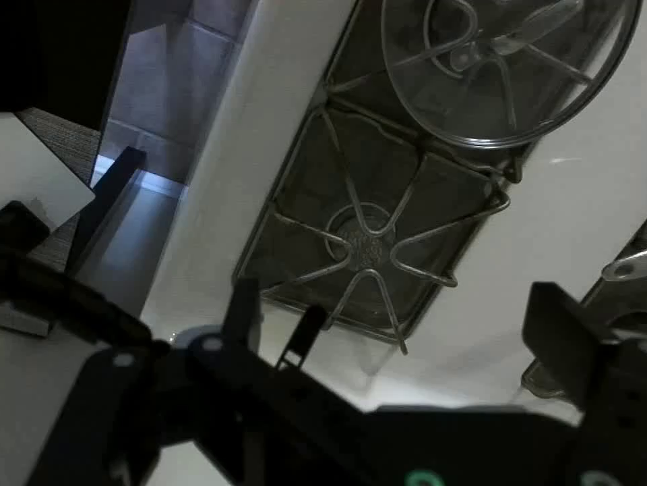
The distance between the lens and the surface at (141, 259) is 41 inches.
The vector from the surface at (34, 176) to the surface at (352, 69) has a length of 16 inches.
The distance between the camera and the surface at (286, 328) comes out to 21 inches.
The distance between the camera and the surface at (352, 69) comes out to 17 inches.
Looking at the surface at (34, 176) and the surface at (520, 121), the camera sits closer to the surface at (520, 121).
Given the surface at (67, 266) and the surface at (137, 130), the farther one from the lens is the surface at (137, 130).
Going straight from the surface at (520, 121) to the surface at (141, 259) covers 32 inches.
